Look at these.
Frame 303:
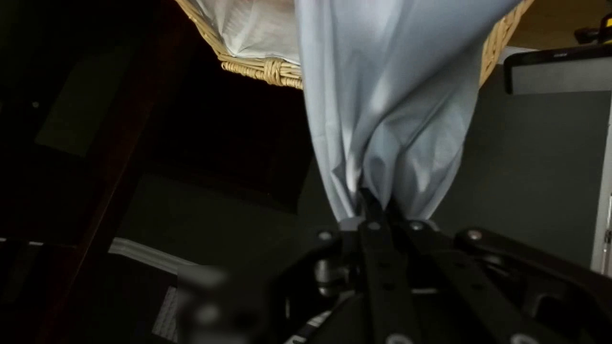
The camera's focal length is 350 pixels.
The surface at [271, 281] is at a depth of 0.10 m.
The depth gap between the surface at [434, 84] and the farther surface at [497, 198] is 1.50 m.
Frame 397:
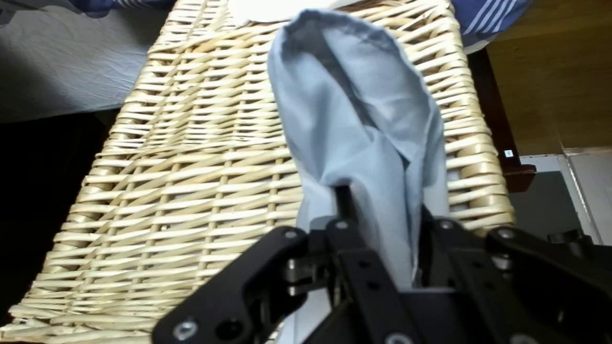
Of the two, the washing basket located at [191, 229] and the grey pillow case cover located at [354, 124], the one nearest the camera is the grey pillow case cover.
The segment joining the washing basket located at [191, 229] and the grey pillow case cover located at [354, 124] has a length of 0.15 m.
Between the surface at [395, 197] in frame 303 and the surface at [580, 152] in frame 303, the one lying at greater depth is the surface at [580, 152] in frame 303.
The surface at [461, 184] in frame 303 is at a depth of 1.68 m.
